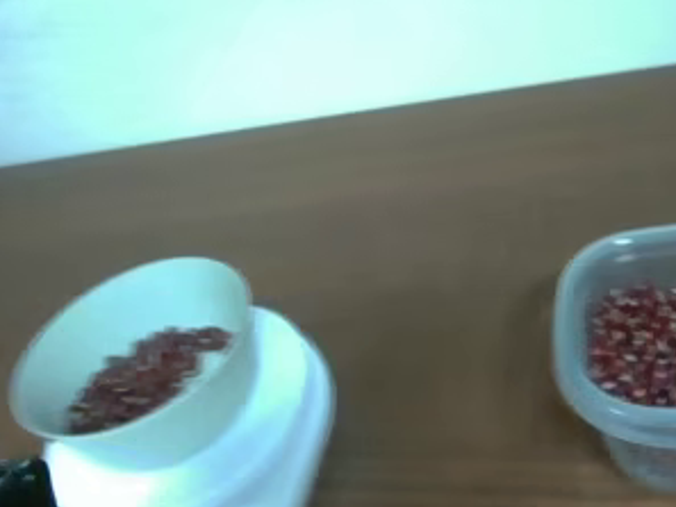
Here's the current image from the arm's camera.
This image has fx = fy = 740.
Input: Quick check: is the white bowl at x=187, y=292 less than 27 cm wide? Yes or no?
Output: yes
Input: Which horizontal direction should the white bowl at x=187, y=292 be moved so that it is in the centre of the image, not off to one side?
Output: right
